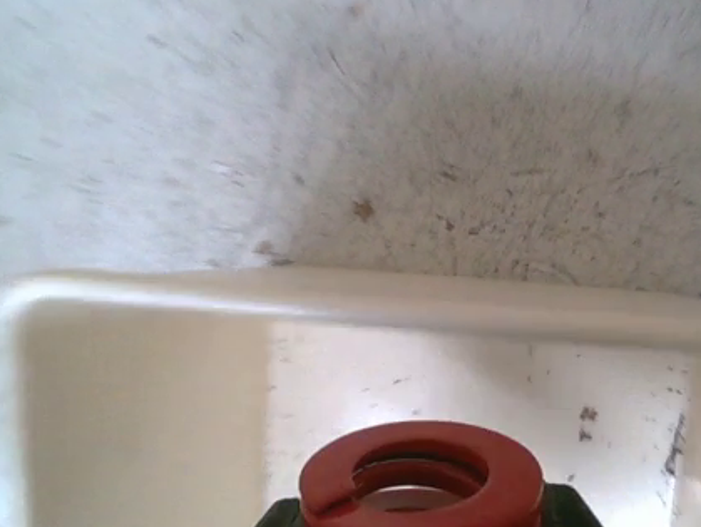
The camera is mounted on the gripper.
Checking: how far is the surface at 695,332 from my camera right now? I'd say 127 mm.
Is the surface at 482,12 further back in the scene than the surface at 107,250? Return a boolean. False
What's the distance to the surface at 638,524 from the camera position? Estimated at 135 mm.
what is distance between the surface at 601,491 and the surface at 638,524 Estimated: 11 mm.
Along the viewing direction, how far away is the surface at 204,173? Close to 148 mm.
Give me the range from the camera to the surface at 149,228. It's about 152 mm away.
the surface at 601,491 further than 300 mm from cam
Return a boolean. False
Please determine how far apart the surface at 695,332 and the surface at 149,228 are. Roughly 121 mm in a straight line.
